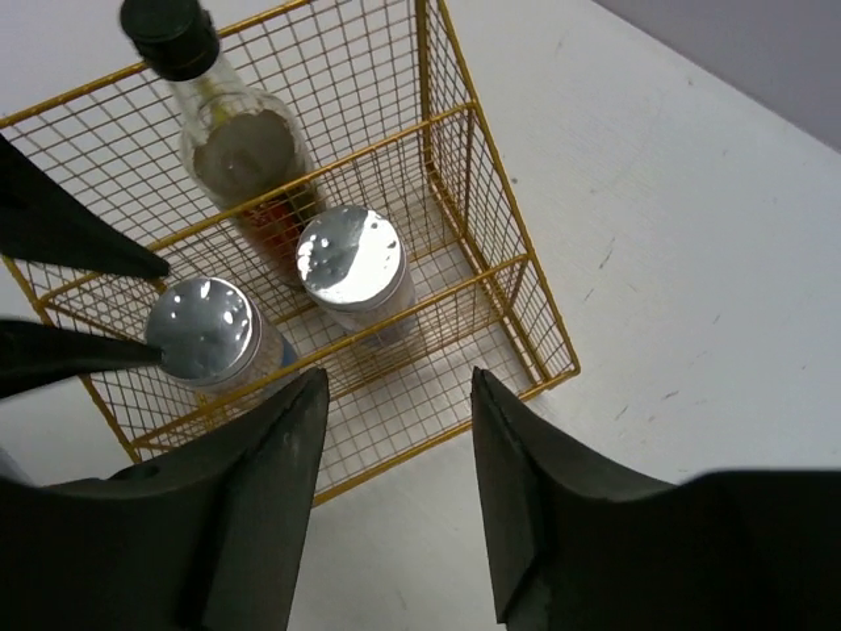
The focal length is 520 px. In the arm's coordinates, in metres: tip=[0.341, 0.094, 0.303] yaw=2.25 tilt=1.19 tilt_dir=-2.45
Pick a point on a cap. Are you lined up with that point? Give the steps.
Cap: at (174, 36)
Where the gripper would land, going straight down: (428, 447)
Error right in the picture ≈ -0.087 m
Error up in the picture ≈ 0.131 m
Picture right, in the arm's axes = (cos(yaw), sin(yaw)) = (cos(2.25), sin(2.25)) = (-0.628, 0.778)
Picture up, in the arm's axes = (-sin(yaw), cos(yaw)) = (-0.778, -0.628)
Move = error right * picture right + error up * picture up = -0.087 * (-0.628, 0.778) + 0.131 * (-0.778, -0.628) = (-0.047, -0.150) m
Goal = tip + move = (0.341, 0.094) + (-0.047, -0.150) = (0.294, -0.056) m
Distance to move = sqrt((-0.047)^2 + (-0.150)^2) = 0.157 m
Lined up (within 0.02 m)? 0.157 >= 0.02, so no
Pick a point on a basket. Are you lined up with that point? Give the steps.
Basket: at (408, 388)
Where the gripper would land, going straight down: (428, 447)
Error right in the picture ≈ -0.017 m
Error up in the picture ≈ 0.049 m
Picture right, in the arm's axes = (cos(yaw), sin(yaw)) = (cos(2.25), sin(2.25)) = (-0.628, 0.778)
Picture up, in the arm's axes = (-sin(yaw), cos(yaw)) = (-0.778, -0.628)
Move = error right * picture right + error up * picture up = -0.017 * (-0.628, 0.778) + 0.049 * (-0.778, -0.628) = (-0.027, -0.044) m
Goal = tip + move = (0.341, 0.094) + (-0.027, -0.044) = (0.314, 0.050) m
Distance to move = sqrt((-0.027)^2 + (-0.044)^2) = 0.052 m
Lined up (within 0.02 m)? 0.052 >= 0.02, so no
